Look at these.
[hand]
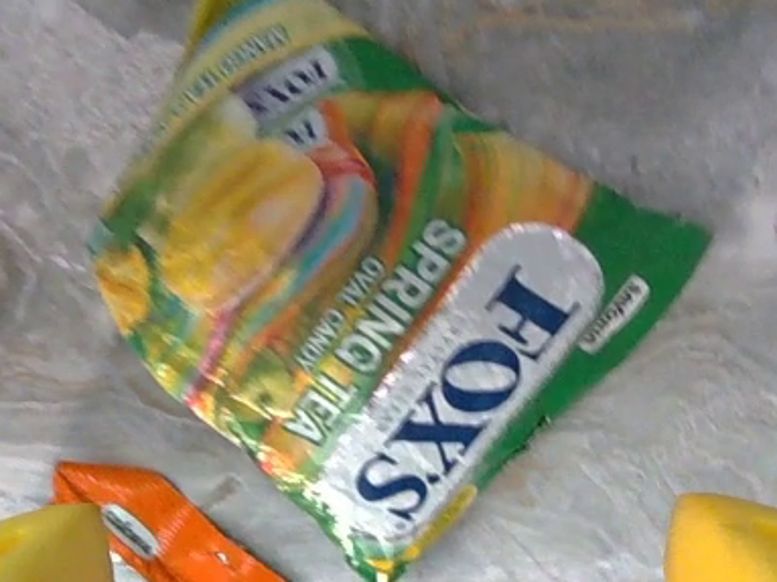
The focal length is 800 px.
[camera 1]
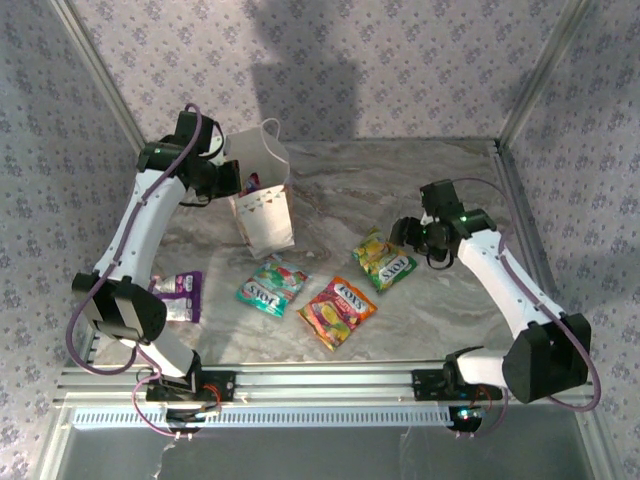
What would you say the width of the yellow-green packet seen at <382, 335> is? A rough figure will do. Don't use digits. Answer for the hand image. thirteen centimetres
